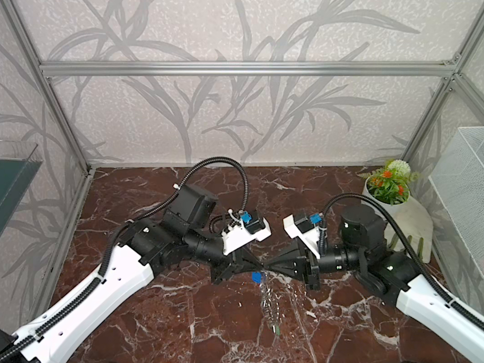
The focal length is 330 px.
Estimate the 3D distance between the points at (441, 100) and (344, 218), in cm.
72.4
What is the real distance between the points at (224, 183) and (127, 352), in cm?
61.3
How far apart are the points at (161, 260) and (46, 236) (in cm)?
70.0
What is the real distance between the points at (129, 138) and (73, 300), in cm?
84.5
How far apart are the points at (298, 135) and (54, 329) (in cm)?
98.3
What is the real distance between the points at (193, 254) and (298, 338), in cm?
44.2
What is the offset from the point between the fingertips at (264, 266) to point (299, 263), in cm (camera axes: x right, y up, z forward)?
6.1, 1.3, -3.9
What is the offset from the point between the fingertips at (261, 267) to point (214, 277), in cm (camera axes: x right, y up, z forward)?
-9.1, -0.5, -5.7
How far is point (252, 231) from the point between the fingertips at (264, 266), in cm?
11.6
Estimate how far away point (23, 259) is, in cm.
92.5
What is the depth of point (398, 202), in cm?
100.9
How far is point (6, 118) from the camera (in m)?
0.867
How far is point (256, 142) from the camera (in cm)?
121.4
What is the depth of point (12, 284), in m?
0.881
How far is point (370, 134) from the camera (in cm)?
119.3
